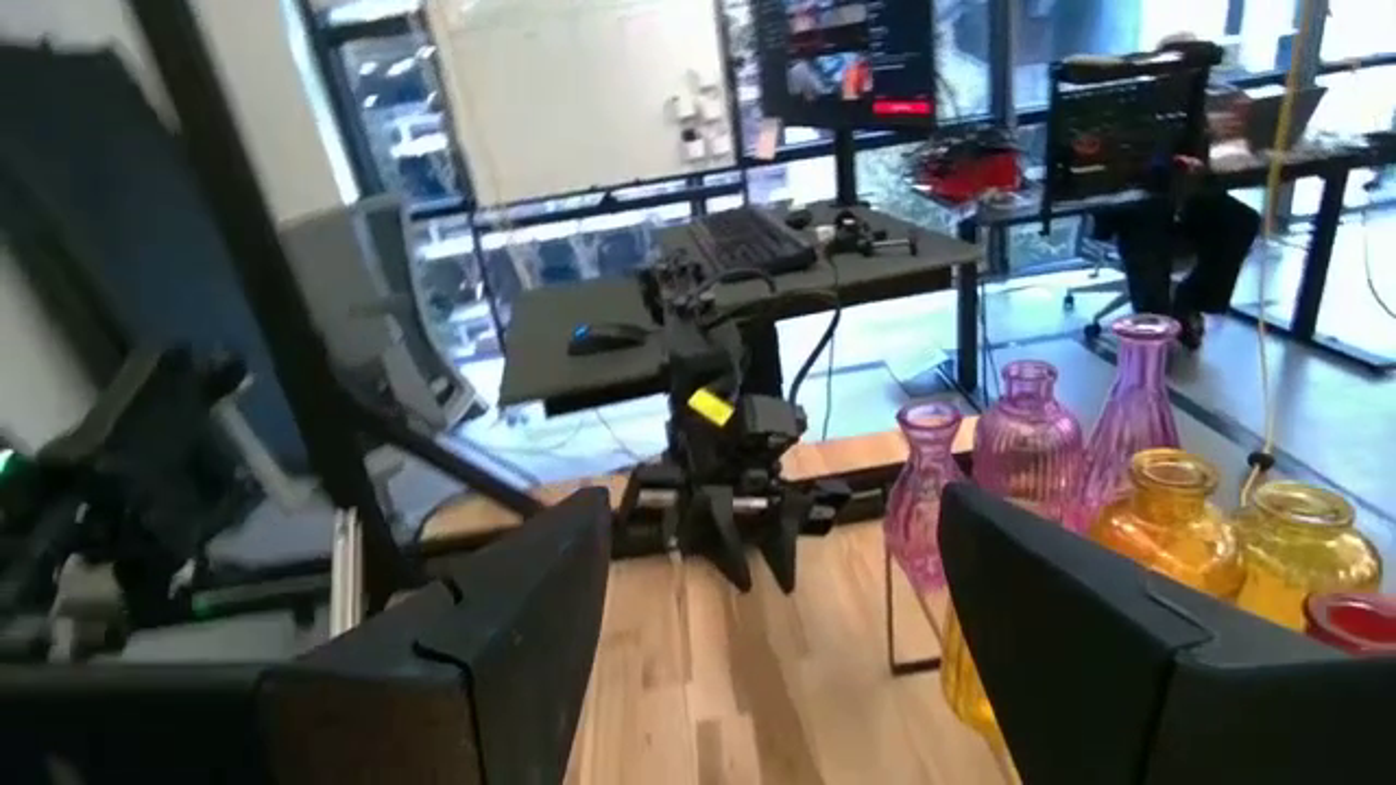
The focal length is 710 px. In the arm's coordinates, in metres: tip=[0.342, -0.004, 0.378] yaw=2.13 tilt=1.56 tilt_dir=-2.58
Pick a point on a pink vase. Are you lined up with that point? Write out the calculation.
Pink vase: at (928, 421)
Where the gripper would land if it went straight down: below the picture
Error right in the picture: about 0.098 m
Error up in the picture: about 0.285 m
Picture right, in the arm's axes = (cos(yaw), sin(yaw)) = (cos(2.13), sin(2.13)) = (-0.531, 0.848)
Picture up, in the arm's axes = (-sin(yaw), cos(yaw)) = (-0.848, -0.531)
Move = error right * picture right + error up * picture up = 0.098 * (-0.531, 0.848) + 0.285 * (-0.848, -0.531) = (-0.294, -0.068) m
Target = tip + move = (0.342, -0.004) + (-0.294, -0.068) = (0.048, -0.072) m
Length of the move = sqrt((-0.294)^2 + (-0.068)^2) = 0.302 m
Lined up (within 0.02 m)? 0.302 >= 0.02, so no
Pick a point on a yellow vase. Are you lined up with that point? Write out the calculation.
Yellow vase: at (1305, 554)
Where the gripper would land if it went straight down: below the picture
Error right in the picture: about 0.232 m
Error up in the picture: about 0.170 m
Picture right, in the arm's axes = (cos(yaw), sin(yaw)) = (cos(2.13), sin(2.13)) = (-0.531, 0.848)
Picture up, in the arm's axes = (-sin(yaw), cos(yaw)) = (-0.848, -0.531)
Move = error right * picture right + error up * picture up = 0.232 * (-0.531, 0.848) + 0.170 * (-0.848, -0.531) = (-0.267, 0.106) m
Target = tip + move = (0.342, -0.004) + (-0.267, 0.106) = (0.075, 0.102) m
Length of the move = sqrt((-0.267)^2 + 0.106^2) = 0.287 m
Lined up (within 0.02 m)? 0.287 >= 0.02, so no
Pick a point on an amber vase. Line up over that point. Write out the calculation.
Amber vase: at (1161, 526)
Where the gripper would land if it went straight down: below the picture
Error right in the picture: about 0.166 m
Error up in the picture: about 0.170 m
Picture right, in the arm's axes = (cos(yaw), sin(yaw)) = (cos(2.13), sin(2.13)) = (-0.531, 0.848)
Picture up, in the arm's axes = (-sin(yaw), cos(yaw)) = (-0.848, -0.531)
Move = error right * picture right + error up * picture up = 0.166 * (-0.531, 0.848) + 0.170 * (-0.848, -0.531) = (-0.232, 0.050) m
Target = tip + move = (0.342, -0.004) + (-0.232, 0.050) = (0.110, 0.046) m
Length of the move = sqrt((-0.232)^2 + 0.050^2) = 0.237 m
Lined up to begin with (within 0.02 m)? 0.237 >= 0.02, so no
